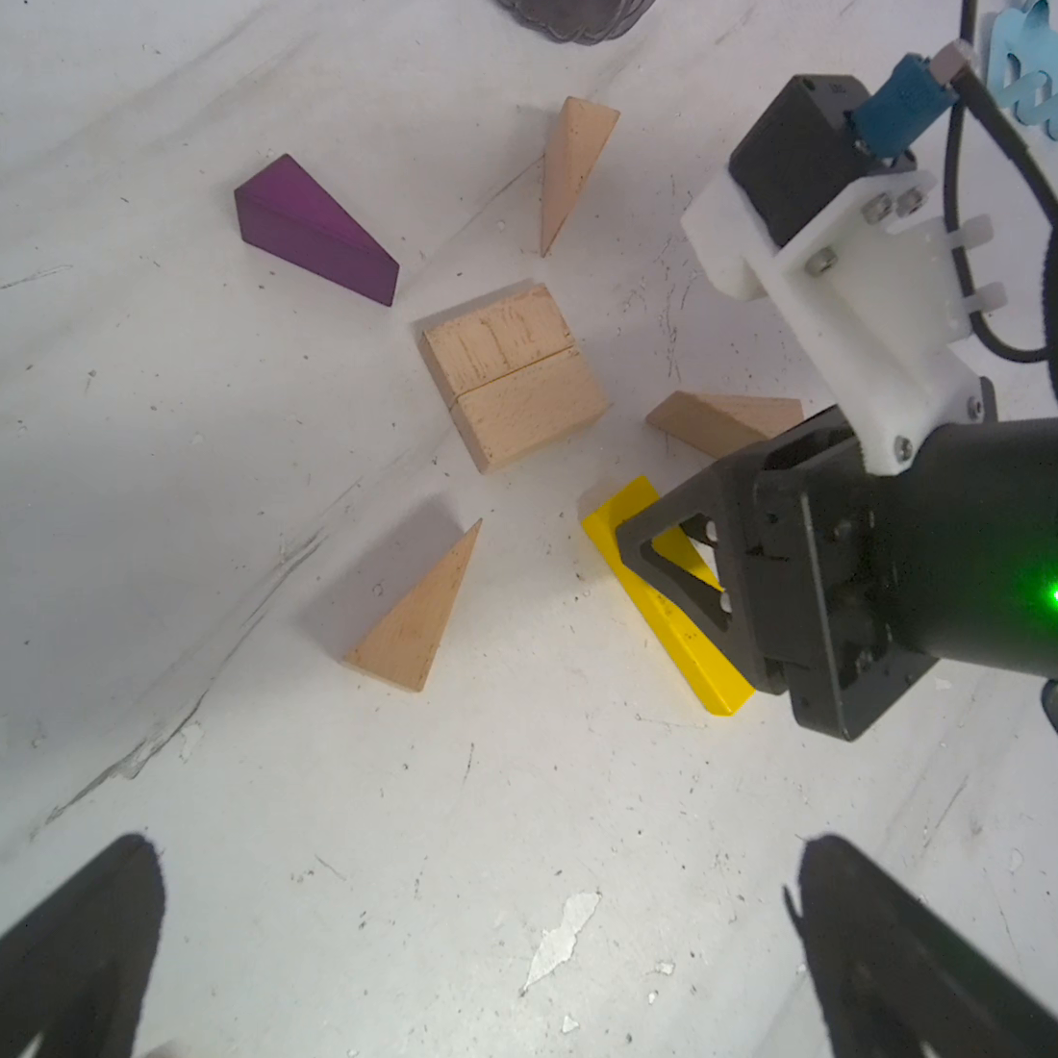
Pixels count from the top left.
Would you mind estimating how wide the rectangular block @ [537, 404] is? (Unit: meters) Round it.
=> About 0.03 meters.
